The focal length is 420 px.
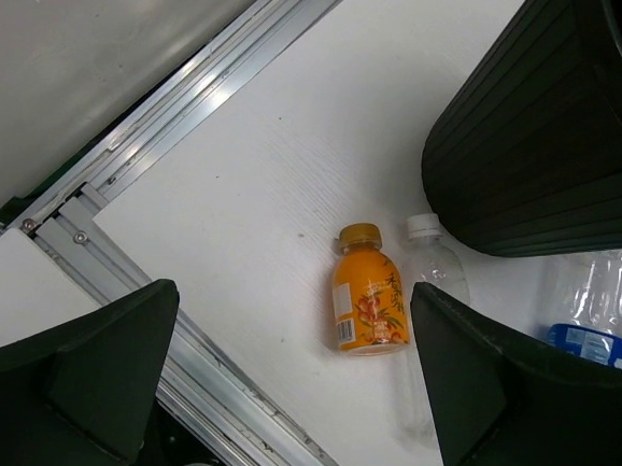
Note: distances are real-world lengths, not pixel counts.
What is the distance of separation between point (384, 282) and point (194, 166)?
0.723 feet

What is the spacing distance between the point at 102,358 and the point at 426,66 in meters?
0.47

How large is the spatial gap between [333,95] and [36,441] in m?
0.43

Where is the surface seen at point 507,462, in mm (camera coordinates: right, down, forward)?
(37, 43, 78)

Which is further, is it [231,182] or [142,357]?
[231,182]

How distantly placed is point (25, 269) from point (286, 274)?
0.24 meters

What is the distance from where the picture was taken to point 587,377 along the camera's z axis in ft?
0.22

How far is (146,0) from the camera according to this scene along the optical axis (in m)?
0.37

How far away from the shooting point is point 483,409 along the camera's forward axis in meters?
0.09

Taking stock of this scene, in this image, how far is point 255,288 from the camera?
41.0 centimetres

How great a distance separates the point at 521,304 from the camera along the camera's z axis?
0.44 meters

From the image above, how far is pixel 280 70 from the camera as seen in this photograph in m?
0.45

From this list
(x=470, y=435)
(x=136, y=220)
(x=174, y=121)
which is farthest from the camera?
(x=174, y=121)

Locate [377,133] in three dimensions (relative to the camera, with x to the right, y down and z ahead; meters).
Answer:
(0.070, -0.105, 0.453)

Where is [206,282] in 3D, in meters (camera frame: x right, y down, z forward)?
(-0.101, 0.048, 0.406)

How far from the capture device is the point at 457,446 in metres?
0.10

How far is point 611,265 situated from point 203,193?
0.45 metres

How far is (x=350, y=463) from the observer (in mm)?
390

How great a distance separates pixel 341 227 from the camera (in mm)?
431

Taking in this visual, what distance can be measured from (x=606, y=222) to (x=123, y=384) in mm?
274

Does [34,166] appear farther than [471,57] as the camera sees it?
No

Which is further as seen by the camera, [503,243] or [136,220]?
[136,220]

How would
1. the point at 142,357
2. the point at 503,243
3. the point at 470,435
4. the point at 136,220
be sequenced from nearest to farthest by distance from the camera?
the point at 470,435 → the point at 142,357 → the point at 503,243 → the point at 136,220
